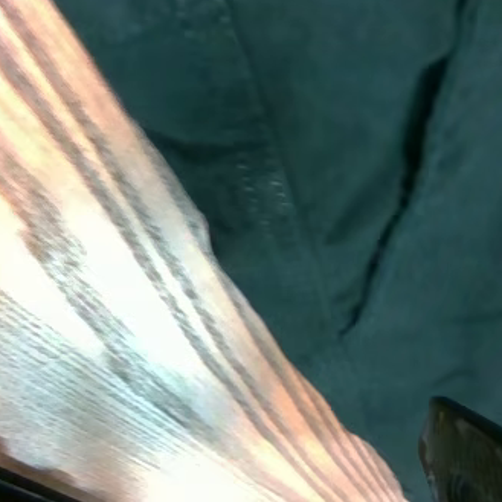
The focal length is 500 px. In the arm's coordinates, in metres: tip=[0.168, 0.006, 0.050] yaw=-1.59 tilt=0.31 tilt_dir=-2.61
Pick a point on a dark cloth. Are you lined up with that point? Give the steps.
Dark cloth: at (406, 121)
Going straight down, the gripper lands at: (146, 214)
Offset right in the image: about 0.075 m
Offset up in the image: about 0.023 m
Image right, in the arm's axes = (cos(yaw), sin(yaw)) = (cos(-1.59), sin(-1.59)) = (-0.019, -1.000)
Image up, in the arm's axes = (-sin(yaw), cos(yaw)) = (1.000, -0.019)
Move = offset right * image right + offset up * image up = 0.075 * (-0.019, -1.000) + 0.023 * (1.000, -0.019) = (0.022, -0.075) m
New position = tip + move = (0.168, 0.006) + (0.022, -0.075) = (0.190, -0.069) m
Length of the move = sqrt(0.022^2 + (-0.075)^2) = 0.078 m
Lined up (within 0.02 m)? 0.078 >= 0.02, so no
